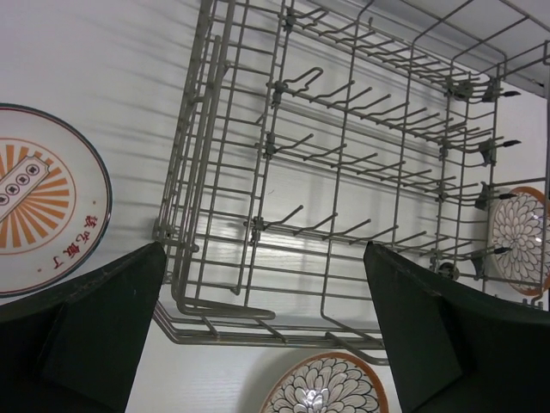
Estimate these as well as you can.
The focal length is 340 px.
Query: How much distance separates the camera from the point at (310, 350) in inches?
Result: 18.7 inches
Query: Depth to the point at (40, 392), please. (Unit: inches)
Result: 2.8 inches
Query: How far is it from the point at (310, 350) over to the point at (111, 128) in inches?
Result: 15.4 inches
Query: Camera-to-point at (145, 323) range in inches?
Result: 5.0 inches
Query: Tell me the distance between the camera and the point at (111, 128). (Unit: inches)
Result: 15.7 inches
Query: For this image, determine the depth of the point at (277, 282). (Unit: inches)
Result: 18.0 inches
